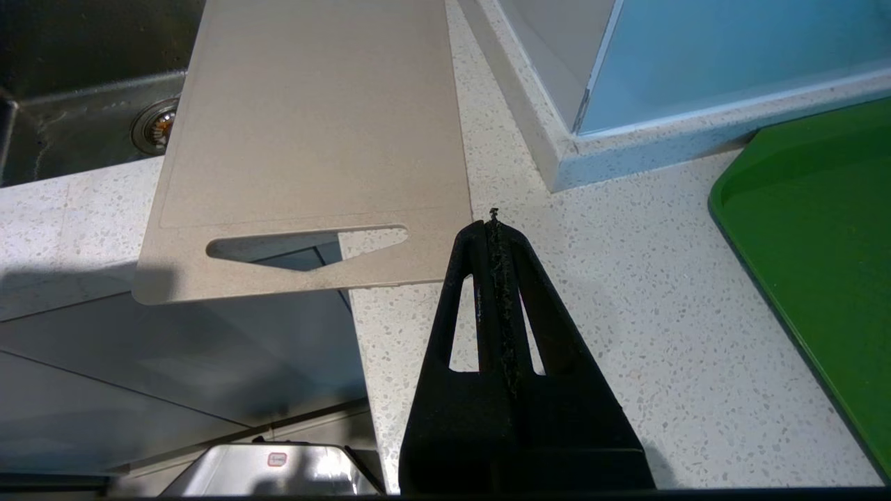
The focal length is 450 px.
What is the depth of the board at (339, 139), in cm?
37.4
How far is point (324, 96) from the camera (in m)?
0.395
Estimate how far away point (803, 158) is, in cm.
34.7
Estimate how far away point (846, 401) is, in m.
0.276
